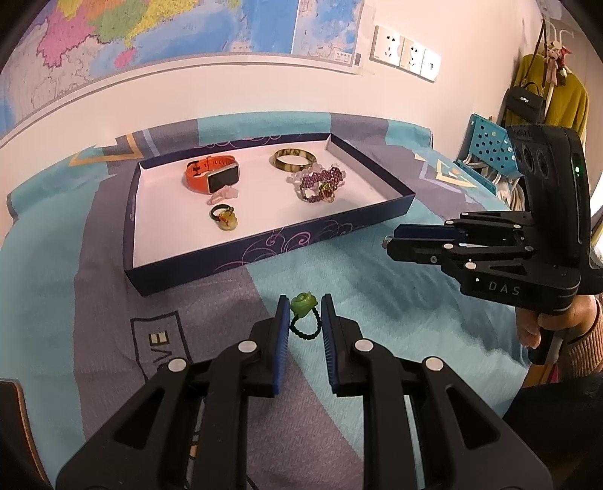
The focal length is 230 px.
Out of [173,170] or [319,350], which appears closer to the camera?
[319,350]

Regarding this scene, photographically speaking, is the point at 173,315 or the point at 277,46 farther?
the point at 277,46

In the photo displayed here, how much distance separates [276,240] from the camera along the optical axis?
0.18 metres

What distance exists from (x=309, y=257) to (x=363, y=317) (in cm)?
6.9

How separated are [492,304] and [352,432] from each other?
19.9 cm

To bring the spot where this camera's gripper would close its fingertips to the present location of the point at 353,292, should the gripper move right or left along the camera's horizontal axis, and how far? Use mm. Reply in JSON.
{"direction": "right", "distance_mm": 40}

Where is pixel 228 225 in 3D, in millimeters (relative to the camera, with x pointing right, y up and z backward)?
(-68, 16, -201)

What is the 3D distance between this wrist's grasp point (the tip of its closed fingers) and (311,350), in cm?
3.9

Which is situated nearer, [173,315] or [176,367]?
[176,367]

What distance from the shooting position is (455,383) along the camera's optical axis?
0.05 meters

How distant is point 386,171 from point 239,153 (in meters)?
0.20

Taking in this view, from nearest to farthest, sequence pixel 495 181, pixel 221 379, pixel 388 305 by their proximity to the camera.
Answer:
pixel 221 379
pixel 388 305
pixel 495 181

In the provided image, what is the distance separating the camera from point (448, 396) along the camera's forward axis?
2.04 inches

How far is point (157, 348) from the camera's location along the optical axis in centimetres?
12.1

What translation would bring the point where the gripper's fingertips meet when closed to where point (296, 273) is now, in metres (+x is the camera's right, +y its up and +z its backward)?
(-0.005, 0.010, -0.056)

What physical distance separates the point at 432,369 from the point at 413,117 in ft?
2.16

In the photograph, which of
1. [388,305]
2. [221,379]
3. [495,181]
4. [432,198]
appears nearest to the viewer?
[221,379]

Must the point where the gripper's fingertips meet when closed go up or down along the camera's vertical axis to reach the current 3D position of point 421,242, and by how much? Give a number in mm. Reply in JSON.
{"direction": "up", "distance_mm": 35}

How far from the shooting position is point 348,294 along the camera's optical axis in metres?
0.18

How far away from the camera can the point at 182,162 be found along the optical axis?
260 millimetres

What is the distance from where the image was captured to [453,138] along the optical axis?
26.10 inches

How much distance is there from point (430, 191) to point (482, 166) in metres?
0.66

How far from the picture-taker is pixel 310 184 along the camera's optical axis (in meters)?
0.26

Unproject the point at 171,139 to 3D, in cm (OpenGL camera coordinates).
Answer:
(-21.1, 16.5, -29.8)

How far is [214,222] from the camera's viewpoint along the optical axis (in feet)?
0.69

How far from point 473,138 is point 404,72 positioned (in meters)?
0.50

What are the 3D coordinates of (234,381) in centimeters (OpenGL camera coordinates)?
(-2.2, -4.3, -6.1)
